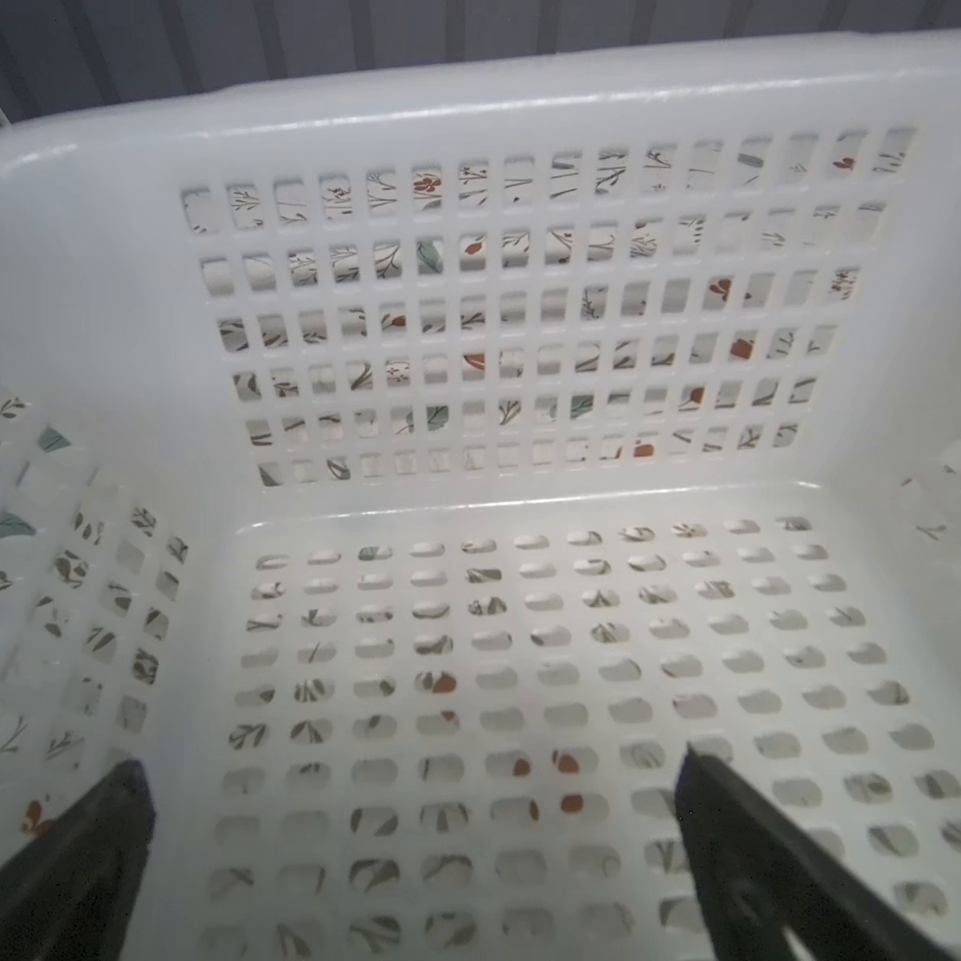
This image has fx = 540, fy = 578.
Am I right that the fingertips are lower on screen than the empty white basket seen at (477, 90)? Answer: Yes.
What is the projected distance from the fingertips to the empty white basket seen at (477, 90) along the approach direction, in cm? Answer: 9.6 cm.
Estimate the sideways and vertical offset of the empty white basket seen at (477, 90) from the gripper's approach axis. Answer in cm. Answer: 1.7 cm right; 10.8 cm up.
